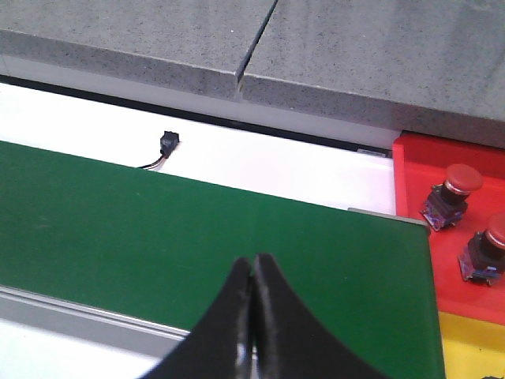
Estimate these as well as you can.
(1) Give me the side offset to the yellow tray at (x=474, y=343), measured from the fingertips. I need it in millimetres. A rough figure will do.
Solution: From here, 203 mm right.
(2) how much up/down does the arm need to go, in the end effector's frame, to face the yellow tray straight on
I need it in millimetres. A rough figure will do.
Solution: A correction of 197 mm down.
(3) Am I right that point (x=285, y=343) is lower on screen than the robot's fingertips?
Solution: Yes.
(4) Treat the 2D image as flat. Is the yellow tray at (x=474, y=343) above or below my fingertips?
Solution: In the 2D image, the yellow tray at (x=474, y=343) is below the fingertips.
